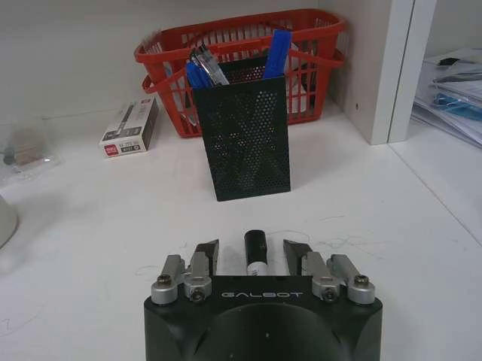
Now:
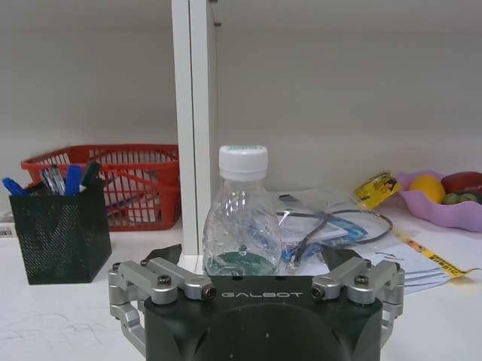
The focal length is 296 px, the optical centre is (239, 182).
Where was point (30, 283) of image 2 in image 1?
[219, 199]
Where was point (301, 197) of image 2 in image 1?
[472, 58]
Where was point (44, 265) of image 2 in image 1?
[234, 176]
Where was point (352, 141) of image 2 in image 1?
out of view
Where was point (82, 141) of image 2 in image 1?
[169, 23]
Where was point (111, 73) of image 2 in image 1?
out of view
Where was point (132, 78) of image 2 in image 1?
out of view
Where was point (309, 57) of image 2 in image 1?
out of view
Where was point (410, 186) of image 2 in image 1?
out of view
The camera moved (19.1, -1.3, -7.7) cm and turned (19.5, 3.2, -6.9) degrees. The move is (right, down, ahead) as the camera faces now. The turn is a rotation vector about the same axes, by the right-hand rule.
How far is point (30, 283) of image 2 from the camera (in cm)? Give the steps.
Same point in image 1: (219, 199)
Lens distortion: small
Corrected for the turn = (219, 199) rotated by (-19.5, -3.2, 6.9) degrees = (191, 303)
Disparity in x = 191 - 30 = 161 px
Pixels from centre = 191 - 239 = -48 px
Depth = (focal length * move right - pixels from centre * move ahead) / disparity = (296 * 19.1 - (-48) * (-7.7)) / 161 = (5653.6 - 369.6) / 161 = 5284 / 161 = 32.8 cm
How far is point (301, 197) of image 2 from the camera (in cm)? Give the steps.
Same point in image 1: (472, 58)
Lens distortion: small
Corrected for the turn = (472, 58) rotated by (-19.5, -3.2, 6.9) degrees = (439, 192)
Disparity in x = 439 - 301 = 138 px
Pixels from centre = 439 - 239 = 200 px
Depth = (focal length * move right - pixels from centre * move ahead) / disparity = (296 * 19.1 - 200 * (-7.7)) / 138 = (5653.6 - (-1540)) / 138 = 7193.6 / 138 = 52.1 cm
